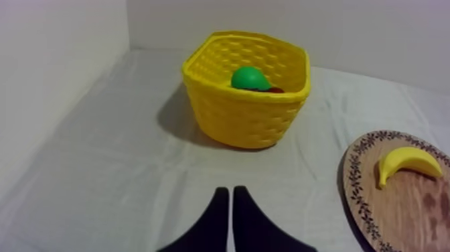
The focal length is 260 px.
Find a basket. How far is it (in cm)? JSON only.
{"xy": [248, 110], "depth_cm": 32.9}
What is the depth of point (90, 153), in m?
0.365
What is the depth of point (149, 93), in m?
0.499
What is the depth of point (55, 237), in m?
0.248
